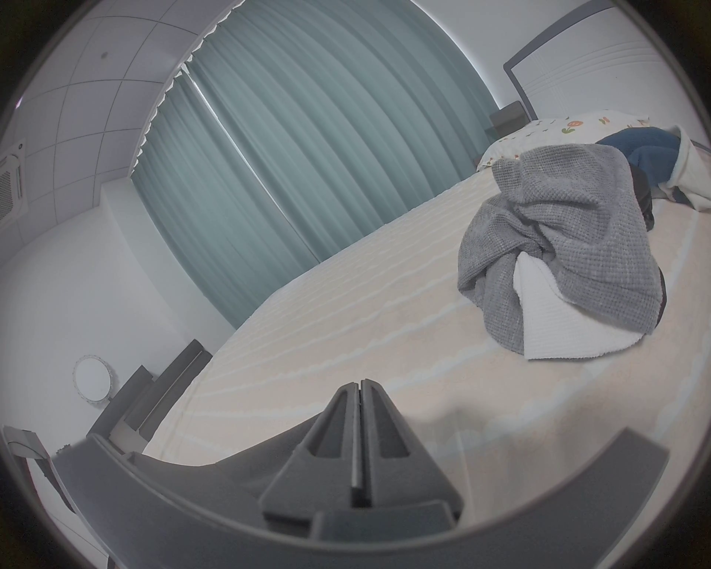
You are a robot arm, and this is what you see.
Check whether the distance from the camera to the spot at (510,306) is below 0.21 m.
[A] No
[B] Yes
B
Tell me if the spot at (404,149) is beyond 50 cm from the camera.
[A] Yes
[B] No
A
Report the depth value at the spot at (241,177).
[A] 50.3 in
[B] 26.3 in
A
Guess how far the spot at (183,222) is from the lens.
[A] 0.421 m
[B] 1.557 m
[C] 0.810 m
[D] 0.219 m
B
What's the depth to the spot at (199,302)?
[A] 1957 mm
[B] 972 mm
A
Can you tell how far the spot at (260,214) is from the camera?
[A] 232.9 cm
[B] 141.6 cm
B
